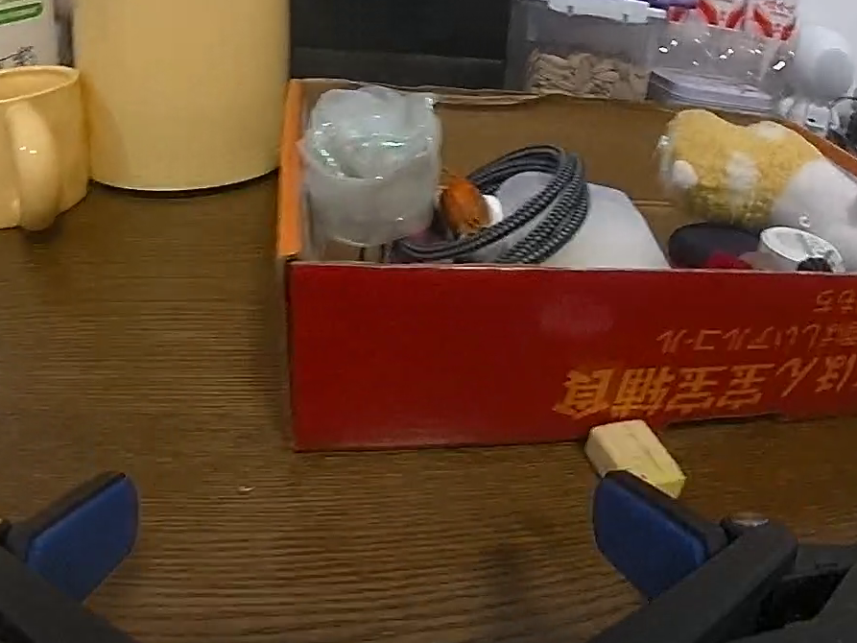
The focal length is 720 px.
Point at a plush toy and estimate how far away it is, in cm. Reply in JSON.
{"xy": [757, 177], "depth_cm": 31.8}
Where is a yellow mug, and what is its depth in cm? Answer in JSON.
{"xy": [11, 146], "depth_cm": 32.5}
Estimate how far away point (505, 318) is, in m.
0.204
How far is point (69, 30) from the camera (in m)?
0.487
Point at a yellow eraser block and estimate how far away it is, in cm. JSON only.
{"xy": [624, 445], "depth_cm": 22.2}
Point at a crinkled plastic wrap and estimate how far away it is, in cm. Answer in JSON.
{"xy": [368, 146], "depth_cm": 25.6}
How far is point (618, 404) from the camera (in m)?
0.230
